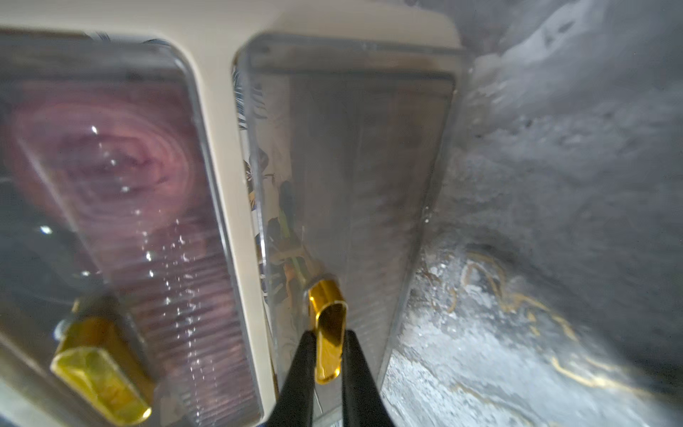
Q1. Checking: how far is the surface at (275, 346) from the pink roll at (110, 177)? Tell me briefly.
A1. They're about 8.2 centimeters apart.

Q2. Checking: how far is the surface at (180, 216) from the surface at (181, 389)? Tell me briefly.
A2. They're about 7.5 centimeters apart.

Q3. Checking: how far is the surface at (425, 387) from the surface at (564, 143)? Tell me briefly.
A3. They're about 13.1 centimeters apart.

